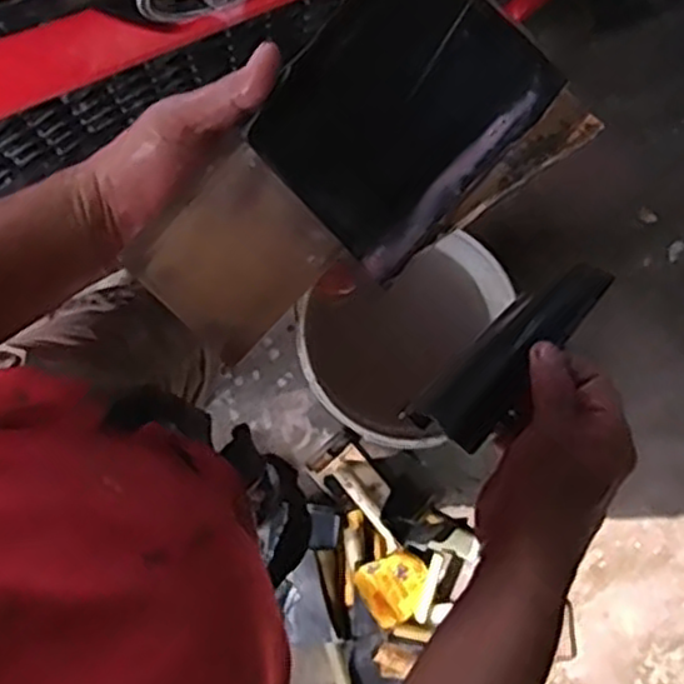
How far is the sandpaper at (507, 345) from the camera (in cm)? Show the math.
Opposite edges: (605, 271), (448, 440)
True size ≈ 14.6 cm
Size in pixels = sqrt((605 - 448)^2 + (440 - 271)^2) = 231 px
Focal length ≈ 820 px
Depth = focal length * true size / size in pixels = 820 * 14.6 / 231 = 51.8 cm
